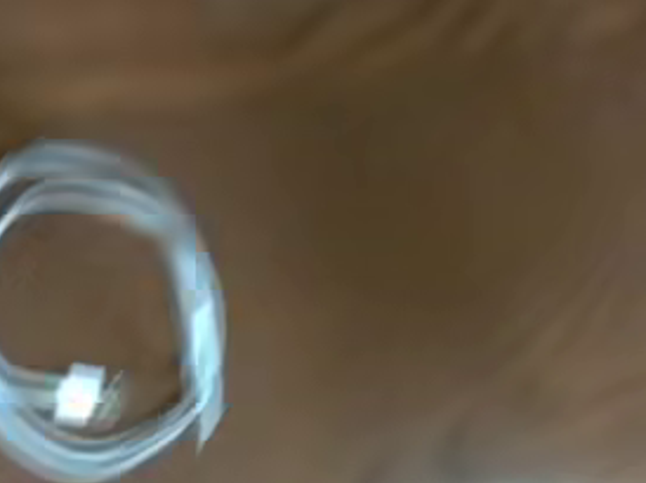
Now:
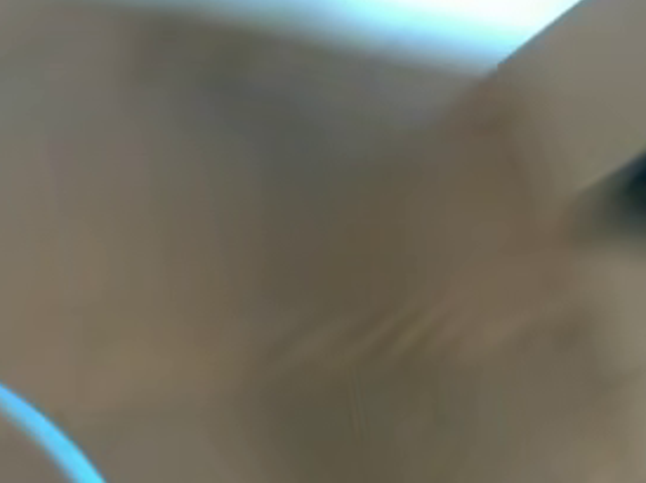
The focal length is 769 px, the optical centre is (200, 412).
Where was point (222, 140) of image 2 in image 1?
out of view
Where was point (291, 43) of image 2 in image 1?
out of view
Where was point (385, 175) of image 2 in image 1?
out of view
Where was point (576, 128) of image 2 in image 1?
out of view
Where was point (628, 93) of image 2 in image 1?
out of view
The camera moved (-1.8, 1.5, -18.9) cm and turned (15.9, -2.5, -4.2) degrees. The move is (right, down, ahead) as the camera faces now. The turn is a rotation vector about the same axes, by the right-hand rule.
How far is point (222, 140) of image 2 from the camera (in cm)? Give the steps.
In image 1: out of view, so can't triangulate
Depth ≈ 54.6 cm
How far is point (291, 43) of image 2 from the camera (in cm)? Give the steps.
In image 1: out of view, so can't triangulate
Depth ≈ 60.5 cm
